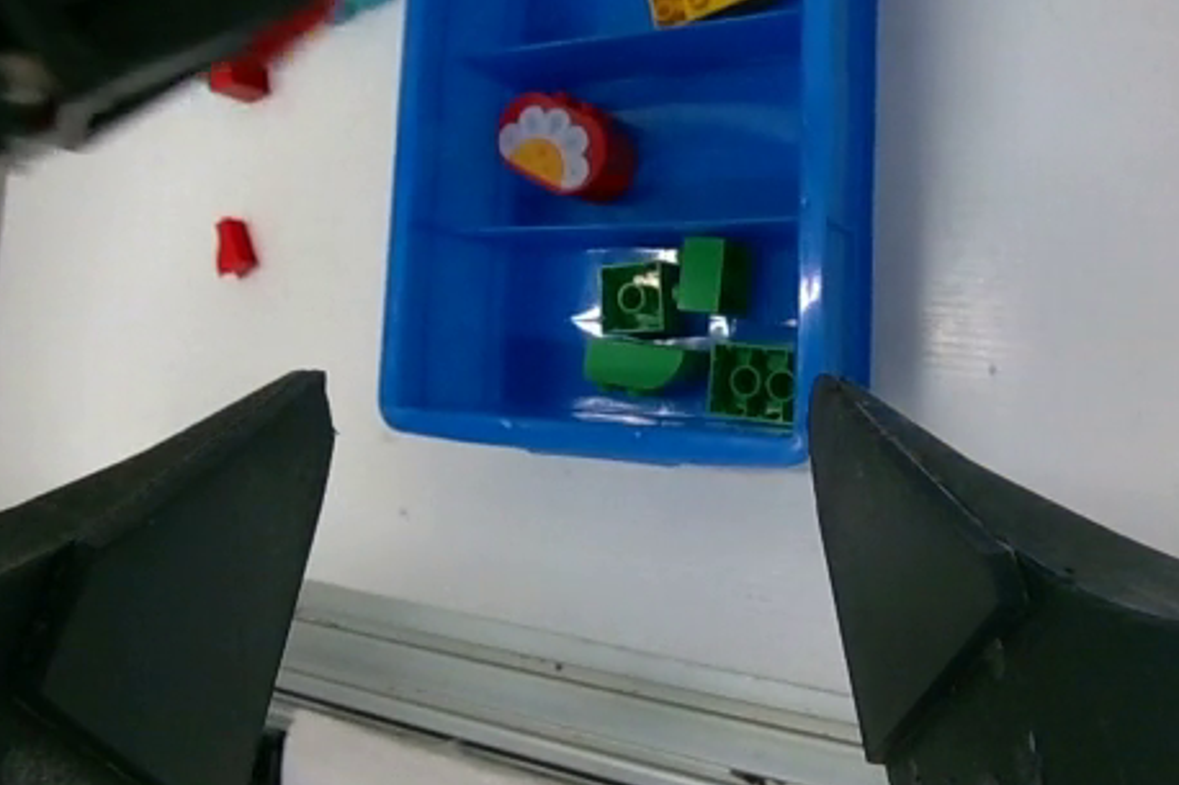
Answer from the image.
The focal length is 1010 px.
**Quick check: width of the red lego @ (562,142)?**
4.1 cm

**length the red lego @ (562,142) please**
6.9 cm

